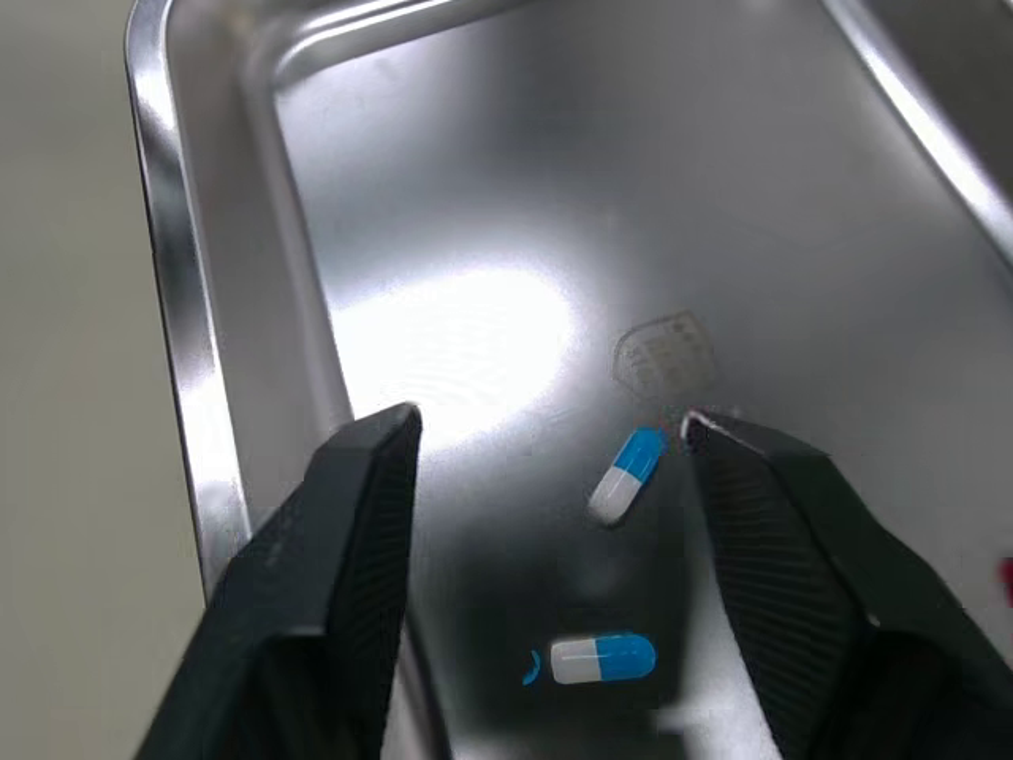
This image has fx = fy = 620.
> The length of the capsule located at (621,656) is what? Reply in plain English.
Somewhere around 0.020 meters.
> Compute the depth of the capsule located at (621,656) in camera coordinates. Reply in plain English.
Roughly 0.117 meters from the viewpoint.
